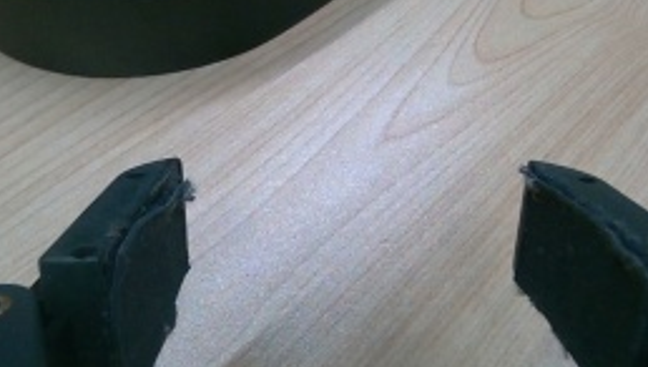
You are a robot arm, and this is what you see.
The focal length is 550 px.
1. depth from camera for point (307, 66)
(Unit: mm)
173 mm
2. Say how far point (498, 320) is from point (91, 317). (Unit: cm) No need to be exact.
9 cm
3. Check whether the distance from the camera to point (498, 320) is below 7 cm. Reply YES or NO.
NO
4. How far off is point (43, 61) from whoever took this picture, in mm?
165 mm
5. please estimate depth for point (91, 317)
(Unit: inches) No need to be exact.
3 in
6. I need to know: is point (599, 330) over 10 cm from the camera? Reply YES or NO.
NO
